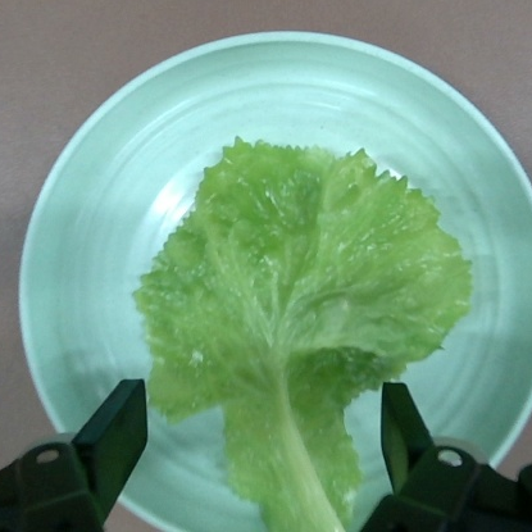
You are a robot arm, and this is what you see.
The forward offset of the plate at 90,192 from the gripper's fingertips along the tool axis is 30 millimetres.
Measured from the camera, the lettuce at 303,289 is 170 millimetres away.
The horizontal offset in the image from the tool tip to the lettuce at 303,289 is 14 millimetres to the right.
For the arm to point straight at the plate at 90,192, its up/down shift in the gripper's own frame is 74 millimetres up.
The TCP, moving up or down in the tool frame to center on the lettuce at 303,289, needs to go 41 millimetres up.
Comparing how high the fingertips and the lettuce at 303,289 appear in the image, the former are lower.
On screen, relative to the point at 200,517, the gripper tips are higher.
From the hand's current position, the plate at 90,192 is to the left.
